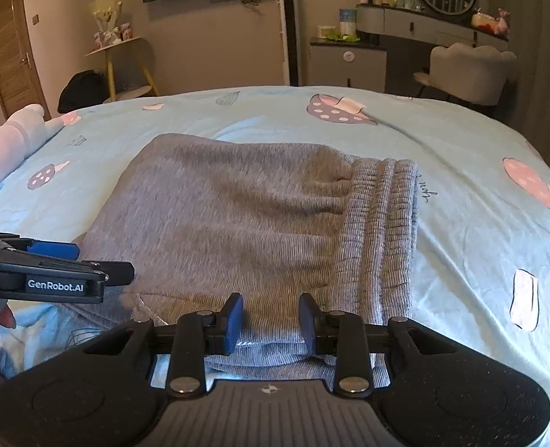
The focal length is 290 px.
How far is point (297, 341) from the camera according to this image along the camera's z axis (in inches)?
5.43

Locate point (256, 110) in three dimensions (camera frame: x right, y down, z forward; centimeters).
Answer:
(-3.5, -21.6, 52.4)

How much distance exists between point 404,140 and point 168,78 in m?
1.909

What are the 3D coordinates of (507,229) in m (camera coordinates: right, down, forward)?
(0.279, 0.004, 0.262)

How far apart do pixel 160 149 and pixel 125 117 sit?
408mm

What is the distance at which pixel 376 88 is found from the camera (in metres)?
1.319

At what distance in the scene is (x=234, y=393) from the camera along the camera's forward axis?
0.054m

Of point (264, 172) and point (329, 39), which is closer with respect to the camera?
point (264, 172)

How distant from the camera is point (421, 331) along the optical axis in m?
0.079

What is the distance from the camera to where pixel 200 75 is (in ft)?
5.789

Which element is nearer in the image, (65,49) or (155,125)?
(155,125)

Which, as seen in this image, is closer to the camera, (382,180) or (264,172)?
(382,180)

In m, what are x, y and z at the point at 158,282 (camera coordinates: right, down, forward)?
(-0.078, 0.039, 0.180)

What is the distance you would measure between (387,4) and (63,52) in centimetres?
240.3

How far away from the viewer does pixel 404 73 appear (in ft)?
4.152

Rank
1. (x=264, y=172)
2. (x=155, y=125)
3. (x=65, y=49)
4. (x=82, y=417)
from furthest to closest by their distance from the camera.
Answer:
(x=65, y=49)
(x=155, y=125)
(x=264, y=172)
(x=82, y=417)

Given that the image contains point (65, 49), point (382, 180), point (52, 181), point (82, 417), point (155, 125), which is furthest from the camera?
point (65, 49)

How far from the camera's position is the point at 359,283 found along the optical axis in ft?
0.511

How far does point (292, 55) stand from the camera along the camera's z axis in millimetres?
1419

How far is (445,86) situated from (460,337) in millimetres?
1350

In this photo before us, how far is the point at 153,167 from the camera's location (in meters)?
0.293

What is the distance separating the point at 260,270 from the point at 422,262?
0.162m

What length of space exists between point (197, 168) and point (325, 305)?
0.662 ft
